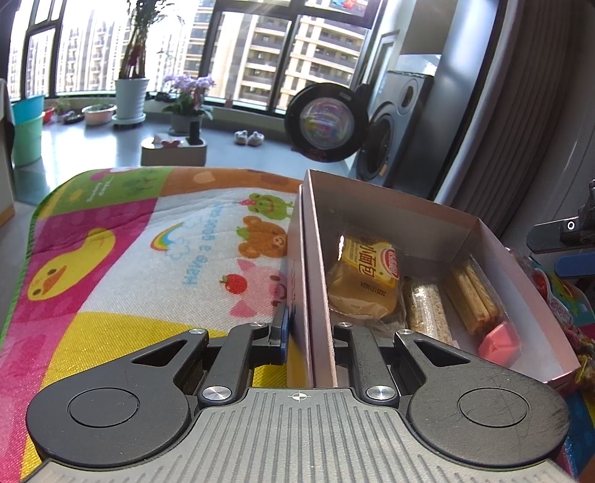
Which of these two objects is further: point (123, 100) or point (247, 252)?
point (123, 100)

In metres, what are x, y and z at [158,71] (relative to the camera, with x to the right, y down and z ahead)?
(-1.258, -1.570, 1.930)

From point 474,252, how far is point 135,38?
8.562 ft

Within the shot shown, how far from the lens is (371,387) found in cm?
6.2

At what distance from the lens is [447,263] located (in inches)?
11.14

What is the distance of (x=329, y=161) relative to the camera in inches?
66.54

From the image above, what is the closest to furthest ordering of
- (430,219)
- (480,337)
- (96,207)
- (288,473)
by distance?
(288,473) → (480,337) → (430,219) → (96,207)

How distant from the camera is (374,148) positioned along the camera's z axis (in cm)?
145.4

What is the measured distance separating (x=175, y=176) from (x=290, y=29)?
226.9 centimetres

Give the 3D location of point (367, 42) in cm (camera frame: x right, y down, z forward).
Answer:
(59.4, -171.5, 184.9)

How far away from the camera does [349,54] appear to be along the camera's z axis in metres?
1.961

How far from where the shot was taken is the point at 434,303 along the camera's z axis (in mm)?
196

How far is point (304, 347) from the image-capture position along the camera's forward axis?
0.110 m

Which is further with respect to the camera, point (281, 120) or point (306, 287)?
point (281, 120)

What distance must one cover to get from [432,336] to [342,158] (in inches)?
64.47

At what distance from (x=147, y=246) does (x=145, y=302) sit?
0.075 metres

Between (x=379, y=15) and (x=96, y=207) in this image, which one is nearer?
(x=96, y=207)

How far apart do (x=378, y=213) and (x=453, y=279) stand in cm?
10.1

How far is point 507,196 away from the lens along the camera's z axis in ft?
2.345

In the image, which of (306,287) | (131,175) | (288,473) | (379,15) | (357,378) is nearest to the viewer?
(288,473)

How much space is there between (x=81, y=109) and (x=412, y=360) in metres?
3.295

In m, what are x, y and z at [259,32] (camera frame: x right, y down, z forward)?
(-0.330, -1.827, 1.862)

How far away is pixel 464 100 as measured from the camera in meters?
0.691
